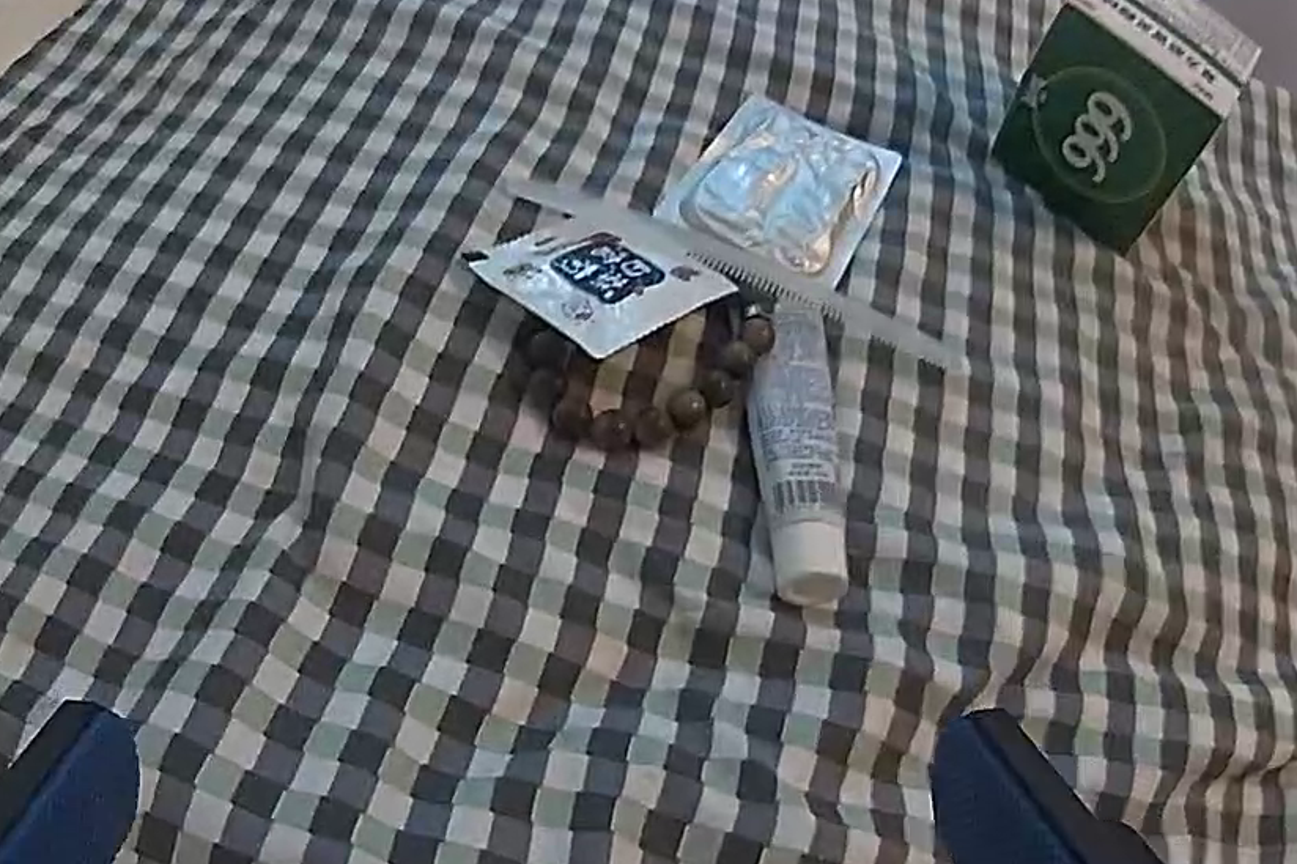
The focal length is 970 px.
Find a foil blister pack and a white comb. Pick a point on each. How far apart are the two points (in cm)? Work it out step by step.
Foil blister pack: at (784, 188), depth ≈ 34.3 cm
White comb: at (863, 317), depth ≈ 31.5 cm
Offset in the image plane ≈ 5.5 cm
Depth offset = 34.3 - 31.5 = 2.8 cm
Distance = √(offset in the image plane² + depth offset²) = √(5.5² + 2.8²) = 6.2 cm
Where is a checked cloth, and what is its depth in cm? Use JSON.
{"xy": [290, 554], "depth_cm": 25.2}
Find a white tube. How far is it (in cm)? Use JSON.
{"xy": [798, 447], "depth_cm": 27.6}
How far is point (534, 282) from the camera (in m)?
0.296
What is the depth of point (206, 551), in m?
0.253
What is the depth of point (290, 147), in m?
0.344
